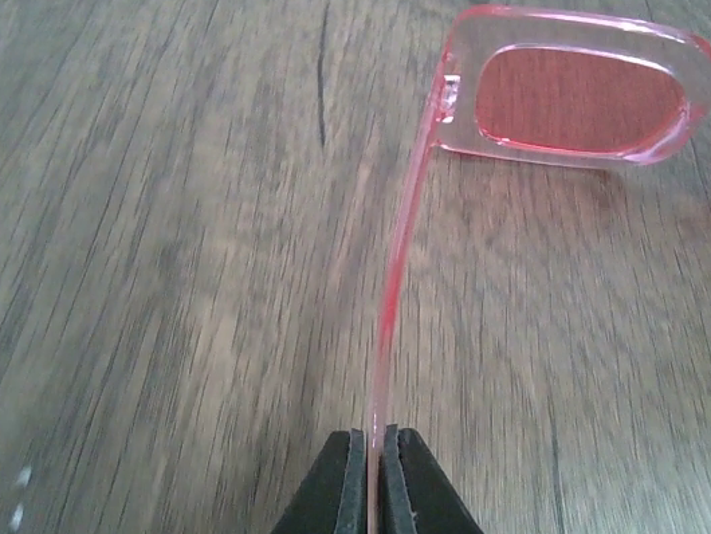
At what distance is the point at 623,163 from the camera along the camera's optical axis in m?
0.15

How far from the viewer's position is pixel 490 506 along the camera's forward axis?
109mm

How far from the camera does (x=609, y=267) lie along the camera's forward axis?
0.448 feet

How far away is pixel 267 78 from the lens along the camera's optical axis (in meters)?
0.17

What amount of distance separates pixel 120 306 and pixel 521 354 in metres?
0.10

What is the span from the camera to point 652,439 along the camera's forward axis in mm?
115

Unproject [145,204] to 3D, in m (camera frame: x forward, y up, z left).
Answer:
(0.151, 0.018, 0.060)

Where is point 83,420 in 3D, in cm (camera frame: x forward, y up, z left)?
(12.1, -3.5, 6.2)

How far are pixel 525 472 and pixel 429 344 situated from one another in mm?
35

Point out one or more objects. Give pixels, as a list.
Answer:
- sunglasses (574, 99)

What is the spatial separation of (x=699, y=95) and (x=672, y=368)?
7.7cm

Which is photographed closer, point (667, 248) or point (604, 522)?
point (604, 522)

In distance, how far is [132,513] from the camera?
111 mm

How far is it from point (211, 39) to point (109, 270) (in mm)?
93

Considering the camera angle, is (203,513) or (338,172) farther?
(338,172)

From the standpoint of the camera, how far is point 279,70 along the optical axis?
17.7cm

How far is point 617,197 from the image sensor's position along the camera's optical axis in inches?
5.81

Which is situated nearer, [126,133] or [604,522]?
[604,522]
